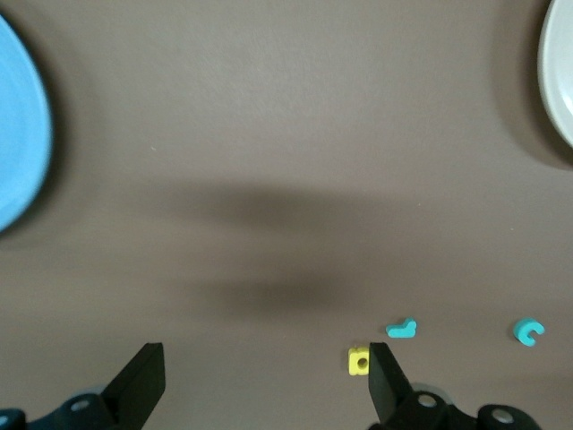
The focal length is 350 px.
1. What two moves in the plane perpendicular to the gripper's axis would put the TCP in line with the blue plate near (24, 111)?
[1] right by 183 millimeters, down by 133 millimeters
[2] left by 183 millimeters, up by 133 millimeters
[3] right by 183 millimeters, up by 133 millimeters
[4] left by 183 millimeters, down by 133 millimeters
2
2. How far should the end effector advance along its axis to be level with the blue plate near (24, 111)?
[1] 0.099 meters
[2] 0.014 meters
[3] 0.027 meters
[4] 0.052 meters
1
